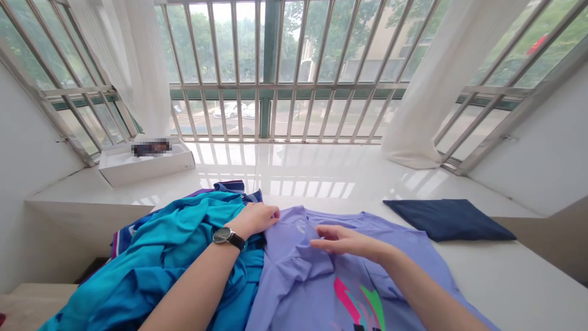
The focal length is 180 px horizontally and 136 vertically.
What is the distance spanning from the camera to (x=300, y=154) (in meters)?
1.264

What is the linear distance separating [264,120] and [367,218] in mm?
880

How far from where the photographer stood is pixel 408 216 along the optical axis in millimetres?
556

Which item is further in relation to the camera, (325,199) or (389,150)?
(325,199)

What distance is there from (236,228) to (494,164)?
1029 millimetres

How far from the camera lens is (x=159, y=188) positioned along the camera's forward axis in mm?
710

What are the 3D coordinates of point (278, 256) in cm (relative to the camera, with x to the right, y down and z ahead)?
(-3.3, 23.2, 35.5)

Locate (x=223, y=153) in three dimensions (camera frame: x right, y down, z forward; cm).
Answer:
(-50.3, -11.2, 119.7)

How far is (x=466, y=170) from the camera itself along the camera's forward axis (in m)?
0.957

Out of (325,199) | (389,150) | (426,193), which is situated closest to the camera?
(389,150)

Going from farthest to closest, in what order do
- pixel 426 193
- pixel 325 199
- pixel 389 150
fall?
pixel 325 199
pixel 426 193
pixel 389 150

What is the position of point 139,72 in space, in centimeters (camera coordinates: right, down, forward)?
(-68.3, -55.0, 66.0)

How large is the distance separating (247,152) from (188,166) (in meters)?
0.486

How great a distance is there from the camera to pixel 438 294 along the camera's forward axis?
0.302 m

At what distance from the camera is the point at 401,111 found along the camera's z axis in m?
1.003

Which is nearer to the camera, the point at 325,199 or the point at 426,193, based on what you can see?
the point at 426,193

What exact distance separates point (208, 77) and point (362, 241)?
41.97 inches

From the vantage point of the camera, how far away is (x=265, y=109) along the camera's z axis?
41.91 inches

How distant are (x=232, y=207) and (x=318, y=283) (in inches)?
9.95

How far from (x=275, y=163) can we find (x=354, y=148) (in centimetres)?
52.0

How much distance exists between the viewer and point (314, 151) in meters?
1.272

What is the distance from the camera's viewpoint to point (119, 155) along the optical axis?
687 mm
